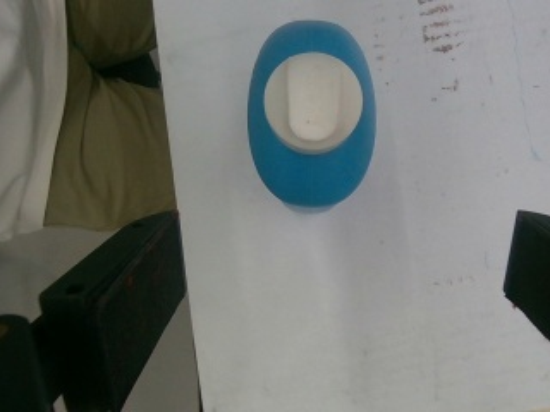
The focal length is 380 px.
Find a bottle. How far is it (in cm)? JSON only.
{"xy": [310, 112], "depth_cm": 11.4}
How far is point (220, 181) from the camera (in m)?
0.314
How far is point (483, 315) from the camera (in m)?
0.314
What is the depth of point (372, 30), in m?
0.315
